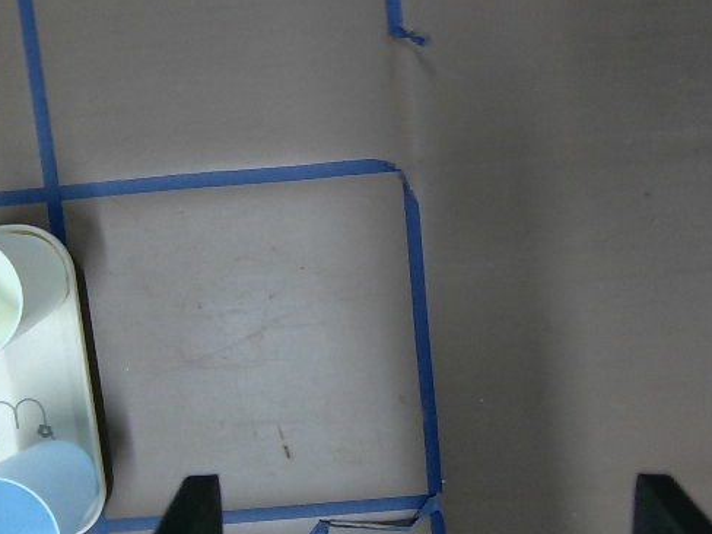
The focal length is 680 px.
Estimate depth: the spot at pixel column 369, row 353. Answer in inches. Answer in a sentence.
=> The distance between the lens and the spot at pixel column 369, row 353 is 18.5 in.
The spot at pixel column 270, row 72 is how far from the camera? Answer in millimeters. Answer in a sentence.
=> The range from the camera to the spot at pixel column 270, row 72 is 443 mm.
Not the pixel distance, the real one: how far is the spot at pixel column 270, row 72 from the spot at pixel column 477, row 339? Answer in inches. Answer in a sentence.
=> distance from the spot at pixel column 270, row 72 to the spot at pixel column 477, row 339 is roughly 8.9 in
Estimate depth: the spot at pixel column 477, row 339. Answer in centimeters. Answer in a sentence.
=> The depth of the spot at pixel column 477, row 339 is 46.5 cm.
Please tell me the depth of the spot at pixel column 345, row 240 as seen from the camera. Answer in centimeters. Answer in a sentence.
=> The camera sees the spot at pixel column 345, row 240 at a depth of 45.8 cm.
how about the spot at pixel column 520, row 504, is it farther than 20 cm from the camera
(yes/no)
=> Yes.
